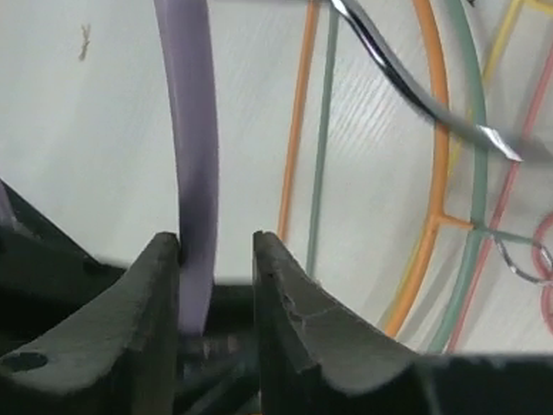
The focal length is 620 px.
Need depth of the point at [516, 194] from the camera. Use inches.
The point at [516, 194] sits about 15.0 inches away.
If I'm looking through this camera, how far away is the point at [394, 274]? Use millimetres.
Around 424 millimetres.
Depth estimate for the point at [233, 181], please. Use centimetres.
46.5 centimetres or so.
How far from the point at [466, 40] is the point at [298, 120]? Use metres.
That's roughly 0.120 metres.
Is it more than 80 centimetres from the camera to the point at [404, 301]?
nope
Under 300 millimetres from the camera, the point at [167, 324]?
yep
